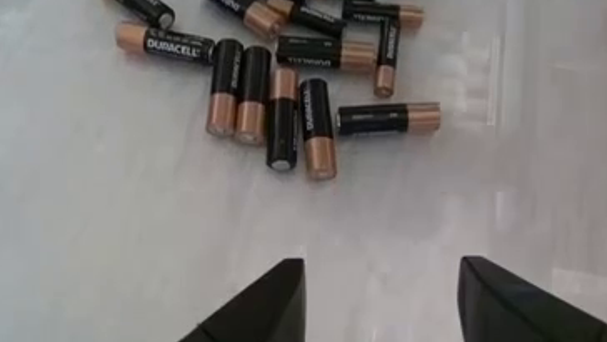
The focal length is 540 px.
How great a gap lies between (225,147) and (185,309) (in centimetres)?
7.7

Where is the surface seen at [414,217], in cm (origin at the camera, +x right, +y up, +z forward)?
(5.1, -2.1, 24.5)

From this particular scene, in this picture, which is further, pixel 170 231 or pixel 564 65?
pixel 564 65

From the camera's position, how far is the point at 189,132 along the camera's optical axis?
26.4cm

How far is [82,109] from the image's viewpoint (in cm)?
26.9

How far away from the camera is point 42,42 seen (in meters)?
0.29

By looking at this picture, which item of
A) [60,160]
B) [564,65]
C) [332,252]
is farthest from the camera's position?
[564,65]

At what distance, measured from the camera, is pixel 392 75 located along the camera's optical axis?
0.877 feet

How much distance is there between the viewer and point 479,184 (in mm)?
251

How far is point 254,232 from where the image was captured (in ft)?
0.79

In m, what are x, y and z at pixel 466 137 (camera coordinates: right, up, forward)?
(0.080, 0.016, 0.261)

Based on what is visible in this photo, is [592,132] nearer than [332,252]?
No

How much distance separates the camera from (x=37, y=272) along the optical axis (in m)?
0.24

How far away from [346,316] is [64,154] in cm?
15.1

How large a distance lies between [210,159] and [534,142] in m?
0.16

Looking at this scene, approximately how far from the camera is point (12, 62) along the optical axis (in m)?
0.28

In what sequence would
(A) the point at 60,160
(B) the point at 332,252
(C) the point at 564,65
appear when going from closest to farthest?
1. (B) the point at 332,252
2. (A) the point at 60,160
3. (C) the point at 564,65

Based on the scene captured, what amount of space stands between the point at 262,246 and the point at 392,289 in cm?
6.0

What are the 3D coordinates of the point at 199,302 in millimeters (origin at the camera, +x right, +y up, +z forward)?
(-44, -56, 229)

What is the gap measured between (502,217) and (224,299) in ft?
0.43

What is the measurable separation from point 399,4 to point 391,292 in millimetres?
158

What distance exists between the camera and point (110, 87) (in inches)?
10.81
